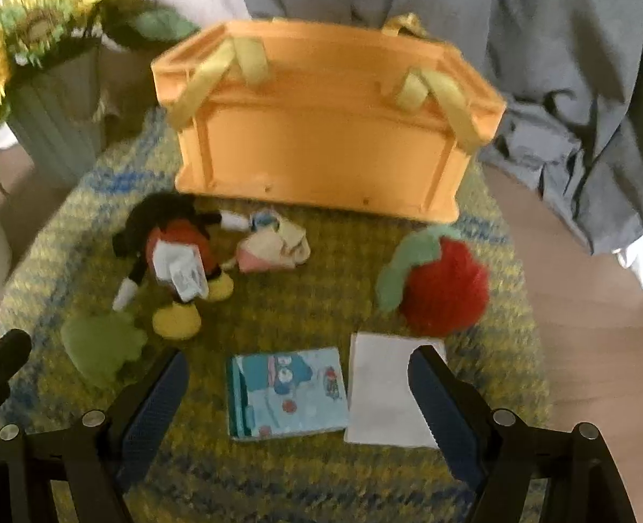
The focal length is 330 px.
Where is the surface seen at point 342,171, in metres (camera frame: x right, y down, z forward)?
(0.020, -0.082, 0.293)

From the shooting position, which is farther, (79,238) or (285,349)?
(79,238)

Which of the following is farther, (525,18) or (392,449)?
(525,18)

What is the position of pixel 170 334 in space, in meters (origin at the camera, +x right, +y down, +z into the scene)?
(-0.105, 0.052, 0.211)

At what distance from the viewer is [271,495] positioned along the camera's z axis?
16.5cm

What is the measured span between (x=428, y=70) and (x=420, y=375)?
19.8cm

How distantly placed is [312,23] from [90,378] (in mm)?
414

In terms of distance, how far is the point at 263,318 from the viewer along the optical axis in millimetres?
242

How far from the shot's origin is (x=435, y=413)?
88 millimetres

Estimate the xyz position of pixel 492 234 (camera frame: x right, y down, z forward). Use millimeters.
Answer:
(187, -29, 327)

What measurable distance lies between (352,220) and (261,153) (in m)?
0.106

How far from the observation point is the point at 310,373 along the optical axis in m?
0.192

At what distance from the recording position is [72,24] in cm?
16.6

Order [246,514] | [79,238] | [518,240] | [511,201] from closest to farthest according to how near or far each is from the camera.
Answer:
[246,514]
[79,238]
[518,240]
[511,201]

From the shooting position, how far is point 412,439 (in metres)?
0.190

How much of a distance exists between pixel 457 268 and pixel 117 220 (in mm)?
310

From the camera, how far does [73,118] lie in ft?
0.847

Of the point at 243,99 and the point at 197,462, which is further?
the point at 243,99

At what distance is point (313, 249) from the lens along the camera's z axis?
28.8 cm

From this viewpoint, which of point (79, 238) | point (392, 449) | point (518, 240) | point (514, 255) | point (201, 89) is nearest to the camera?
point (392, 449)

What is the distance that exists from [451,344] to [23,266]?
1.358ft

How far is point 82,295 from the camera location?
0.753 feet

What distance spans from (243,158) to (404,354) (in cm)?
21.7
